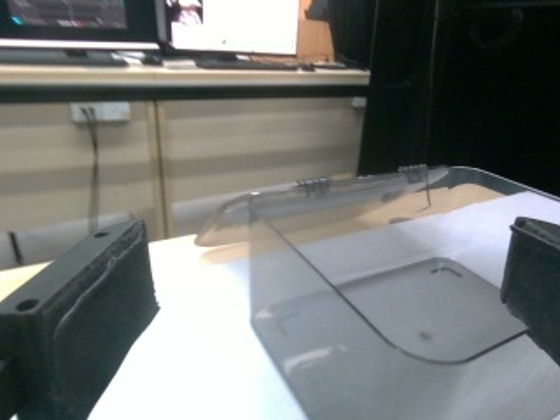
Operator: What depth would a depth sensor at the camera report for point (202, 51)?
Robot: ~1.62 m.
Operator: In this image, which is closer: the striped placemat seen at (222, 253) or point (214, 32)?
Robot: No striped placemat visible.
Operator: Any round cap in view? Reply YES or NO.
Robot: NO.
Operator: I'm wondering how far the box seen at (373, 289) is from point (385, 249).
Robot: ~0.04 m.
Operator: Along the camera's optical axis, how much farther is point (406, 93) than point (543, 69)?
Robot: ~0.22 m.
